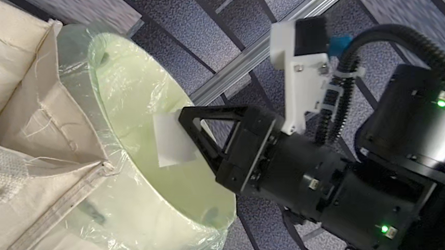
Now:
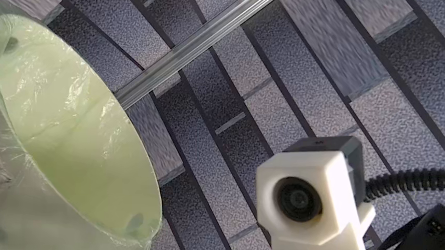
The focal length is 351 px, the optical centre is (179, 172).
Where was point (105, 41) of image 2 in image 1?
[179, 49]
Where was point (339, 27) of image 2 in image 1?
[423, 13]
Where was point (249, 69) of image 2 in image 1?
hidden
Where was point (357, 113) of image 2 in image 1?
out of view
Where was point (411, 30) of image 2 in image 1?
out of view
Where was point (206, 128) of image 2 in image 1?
hidden
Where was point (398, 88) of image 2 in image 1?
out of view
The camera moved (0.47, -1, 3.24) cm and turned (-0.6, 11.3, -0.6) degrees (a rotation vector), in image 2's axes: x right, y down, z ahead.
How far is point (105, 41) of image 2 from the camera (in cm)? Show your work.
Match in image 1: (179, 49)
Lens distortion: small, but non-square pixels can throw off triangulation
Depth by eye ≈ 67.1 cm
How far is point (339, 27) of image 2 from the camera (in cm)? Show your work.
Match in image 1: (423, 13)
Lens distortion: small, but non-square pixels can throw off triangulation
Depth by eye ≈ 69.9 cm
